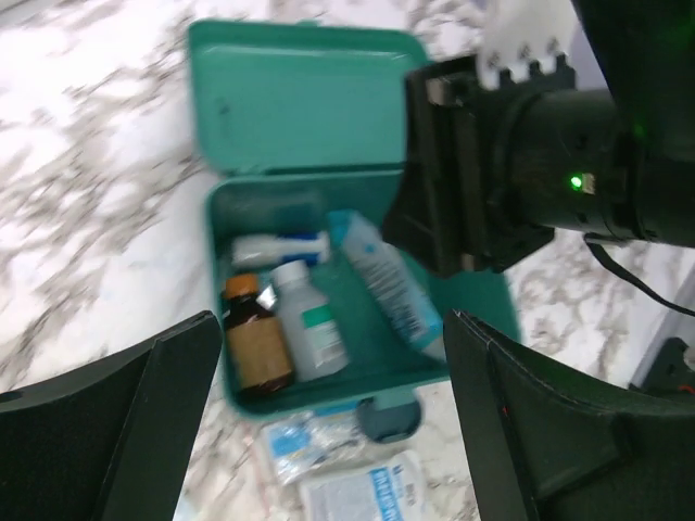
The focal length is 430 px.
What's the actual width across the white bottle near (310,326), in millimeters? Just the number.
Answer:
43
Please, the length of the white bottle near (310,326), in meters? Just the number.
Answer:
0.098
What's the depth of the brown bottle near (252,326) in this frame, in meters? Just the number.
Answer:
0.340
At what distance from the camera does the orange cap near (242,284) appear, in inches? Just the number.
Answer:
13.9
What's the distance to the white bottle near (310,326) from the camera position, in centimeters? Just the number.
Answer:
35.2
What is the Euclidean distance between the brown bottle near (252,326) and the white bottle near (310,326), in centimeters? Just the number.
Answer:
4.6
